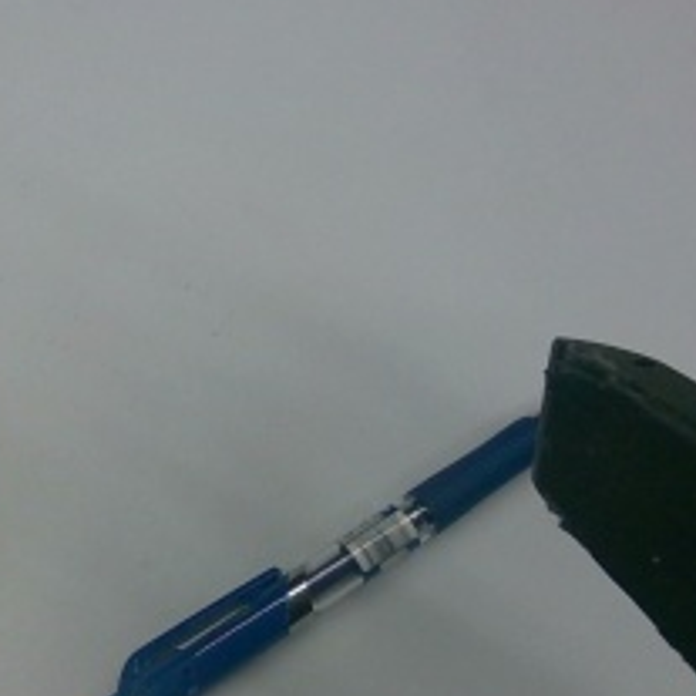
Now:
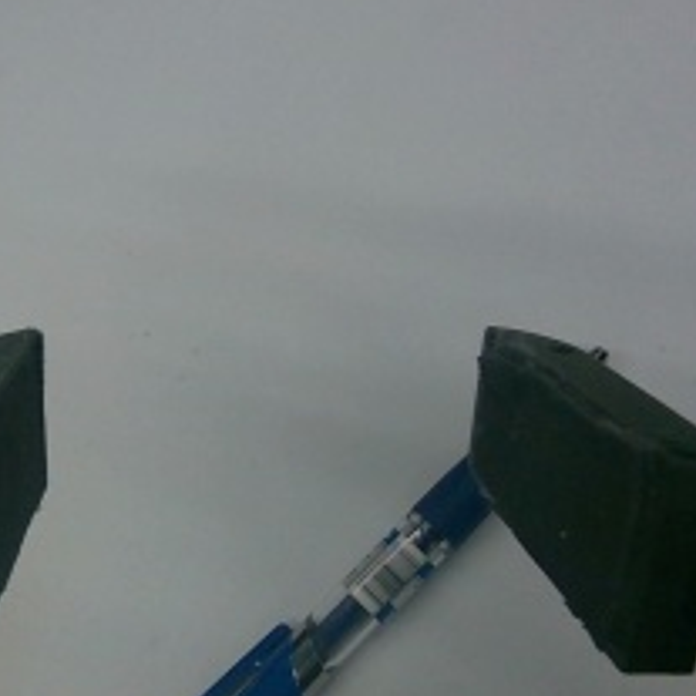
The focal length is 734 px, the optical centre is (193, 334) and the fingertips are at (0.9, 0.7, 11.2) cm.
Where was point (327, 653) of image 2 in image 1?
[317, 598]
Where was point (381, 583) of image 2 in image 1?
[378, 548]
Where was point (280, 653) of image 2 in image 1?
[272, 593]
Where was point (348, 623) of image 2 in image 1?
[340, 575]
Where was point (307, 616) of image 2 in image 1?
[301, 564]
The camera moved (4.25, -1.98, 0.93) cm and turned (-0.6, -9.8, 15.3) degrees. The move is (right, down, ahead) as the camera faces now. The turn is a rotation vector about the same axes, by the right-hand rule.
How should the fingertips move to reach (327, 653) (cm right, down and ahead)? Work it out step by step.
Same point in image 1: (317, 598)
Lens distortion: small
With the camera's turn undone = (317, 598) rotated by (0.6, 9.8, -15.3) degrees = (518, 542)
Parallax in x = 518 - 327 = 191 px
Pixels from centre = 518 - 193 = 325 px
Depth = (focal length * move right - pixels from centre * move ahead) / parallax = (734 * 4.25 - 325 * 0.93) / 191 = (3119.5 - 302.25) / 191 = 2817.25 / 191 = 14.8 cm
Right of the camera = (x - centre x) * depth / focal length = (327 - 193) * 14.8 / 734 = 2.7 cm
Down from the camera = (y - centre y) * depth / focal length = (653 - 334) * 14.8 / 734 = 6.4 cm
Offset = (right, down, depth) - fingertips = (2.7, 6.4, 14.8) - (0.9, 0.7, 11.2) = (1.8, 5.7, 3.6) cm
Is that point where the fingertips would close? no
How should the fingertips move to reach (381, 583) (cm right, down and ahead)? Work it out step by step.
Same point in image 1: (378, 548)
Lens distortion: small
With the camera's turn undone = (378, 548) rotated by (0.6, 9.8, -15.3) degrees = (571, 477)
Parallax in x = 571 - 381 = 190 px
Pixels from centre = 571 - 193 = 378 px
Depth = (focal length * move right - pixels from centre * move ahead) / parallax = (734 * 4.25 - 378 * 0.93) / 190 = (3119.5 - 351.54) / 190 = 2767.96 / 190 = 14.6 cm
Right of the camera = (x - centre x) * depth / focal length = (381 - 193) * 14.6 / 734 = 3.7 cm
Down from the camera = (y - centre y) * depth / focal length = (583 - 334) * 14.6 / 734 = 5.0 cm
Offset = (right, down, depth) - fingertips = (3.7, 5.0, 14.6) - (0.9, 0.7, 11.2) = (2.8, 4.3, 3.4) cm
Is that point where the fingertips would close? no
